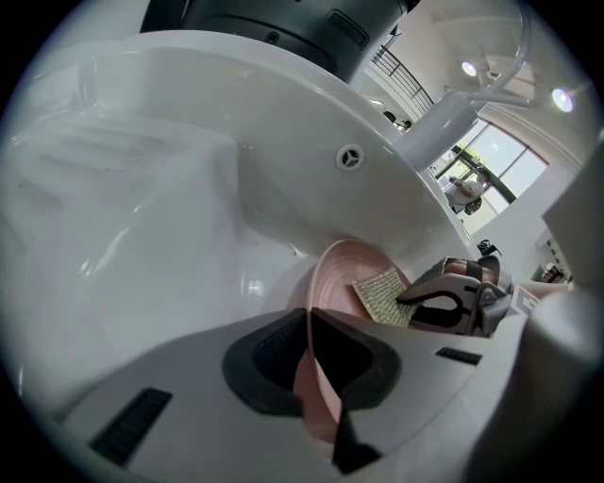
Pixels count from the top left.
(1) Which sits in front relative to the camera, pixel <208, 141> or pixel <388, 154>?
Solution: Pixel <208, 141>.
(2) the depth at pixel <332, 218>, in millimeters?
Solution: Somewhere near 171 millimeters.
(3) Pixel <404, 163> and pixel <421, 280>: which of them is farther from the lens?
Solution: It's pixel <421, 280>.
(4) From this vantage point, how far off is pixel <318, 244>, in millimeters?
Solution: I'd estimate 187 millimeters.
(5) From the camera, how far is pixel <429, 206>, in millimeters?
Solution: 172 millimeters, roughly.
(6) Pixel <404, 163> is how far from pixel <429, 206>, in millimeters?
Solution: I'd say 98 millimeters.
(7) Calculate the distance from pixel <388, 154> to pixel <318, 244>. Use millimeters.
Solution: That's roughly 134 millimeters.
